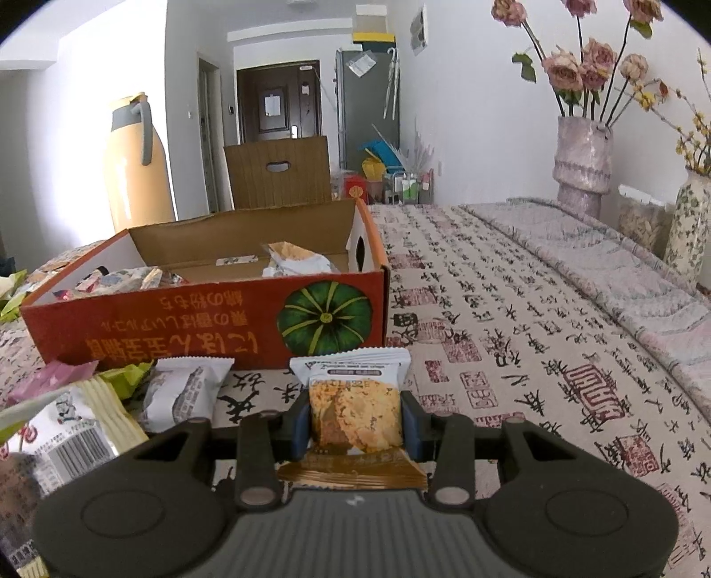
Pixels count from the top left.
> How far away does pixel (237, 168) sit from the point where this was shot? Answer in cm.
105 cm
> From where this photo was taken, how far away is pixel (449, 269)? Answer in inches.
15 in
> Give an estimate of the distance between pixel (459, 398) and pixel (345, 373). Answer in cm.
9 cm
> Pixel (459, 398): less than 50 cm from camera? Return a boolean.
True
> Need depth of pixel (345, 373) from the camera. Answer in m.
0.14 m
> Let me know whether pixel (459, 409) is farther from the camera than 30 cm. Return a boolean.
False
